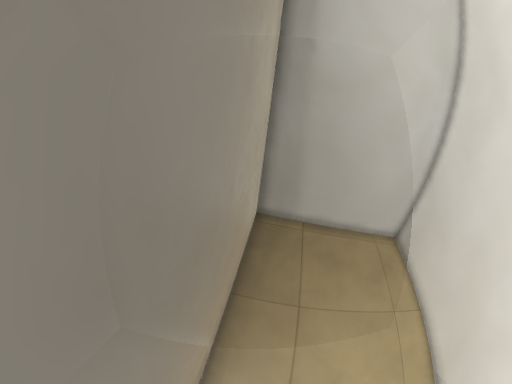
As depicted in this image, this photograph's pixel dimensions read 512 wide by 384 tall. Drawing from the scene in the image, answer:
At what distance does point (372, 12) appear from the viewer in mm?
327

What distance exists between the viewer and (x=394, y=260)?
0.580 m

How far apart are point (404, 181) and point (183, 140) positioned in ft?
2.365

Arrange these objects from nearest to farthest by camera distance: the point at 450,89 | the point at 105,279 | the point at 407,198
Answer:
the point at 105,279, the point at 450,89, the point at 407,198

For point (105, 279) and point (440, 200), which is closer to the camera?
point (105, 279)

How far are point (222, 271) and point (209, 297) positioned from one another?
0.067 meters

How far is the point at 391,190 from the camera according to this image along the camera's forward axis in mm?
595

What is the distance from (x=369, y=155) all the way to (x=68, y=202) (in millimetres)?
672

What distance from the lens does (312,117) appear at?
1.767 ft

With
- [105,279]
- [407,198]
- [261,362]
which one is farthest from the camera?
[407,198]

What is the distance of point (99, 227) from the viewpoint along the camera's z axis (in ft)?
0.207

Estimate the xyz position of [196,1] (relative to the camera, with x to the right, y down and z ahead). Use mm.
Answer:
(-36, -117, 79)

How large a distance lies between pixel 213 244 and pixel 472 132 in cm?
71.1

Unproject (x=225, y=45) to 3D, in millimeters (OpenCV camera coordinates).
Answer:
(-27, -129, 142)

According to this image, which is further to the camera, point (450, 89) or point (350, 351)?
point (450, 89)

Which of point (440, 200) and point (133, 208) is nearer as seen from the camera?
point (133, 208)

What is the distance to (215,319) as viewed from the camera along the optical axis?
13.15 inches

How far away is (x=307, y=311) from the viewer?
1.407ft

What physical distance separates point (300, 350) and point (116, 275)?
1.452 feet

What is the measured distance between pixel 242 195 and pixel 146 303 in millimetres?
296

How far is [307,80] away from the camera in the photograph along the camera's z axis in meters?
0.486

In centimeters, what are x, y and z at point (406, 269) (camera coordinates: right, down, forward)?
(54.4, 28.0, 54.1)

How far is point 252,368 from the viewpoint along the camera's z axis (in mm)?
300
